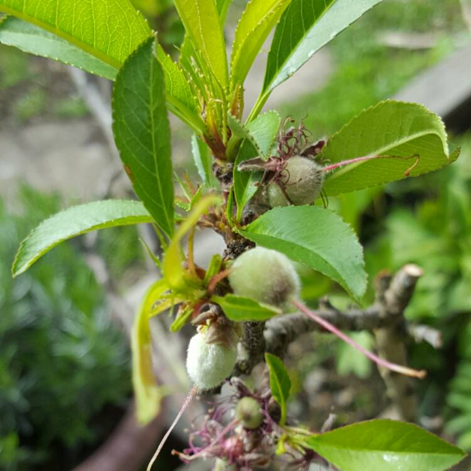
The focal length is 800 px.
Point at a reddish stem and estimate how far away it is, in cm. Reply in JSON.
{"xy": [357, 346], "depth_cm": 11.2}
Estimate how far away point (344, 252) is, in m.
0.12
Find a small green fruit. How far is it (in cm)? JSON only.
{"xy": [264, 277], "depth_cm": 11.7}
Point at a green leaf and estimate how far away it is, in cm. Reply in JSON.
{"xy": [146, 132], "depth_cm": 11.4}
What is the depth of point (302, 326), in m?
0.17
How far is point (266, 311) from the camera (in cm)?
10.8
